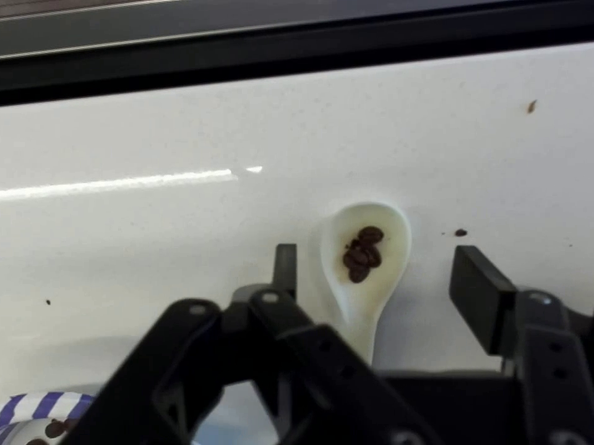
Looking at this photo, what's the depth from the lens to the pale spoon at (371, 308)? approximately 194mm
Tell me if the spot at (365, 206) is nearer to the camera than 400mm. yes
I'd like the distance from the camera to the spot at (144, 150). approximately 181mm
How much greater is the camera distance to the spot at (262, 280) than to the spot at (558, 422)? approximately 123mm
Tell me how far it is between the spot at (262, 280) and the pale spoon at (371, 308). approximately 48mm
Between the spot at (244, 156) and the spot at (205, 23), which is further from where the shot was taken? the spot at (205, 23)
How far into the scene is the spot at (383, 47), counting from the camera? approximately 221mm
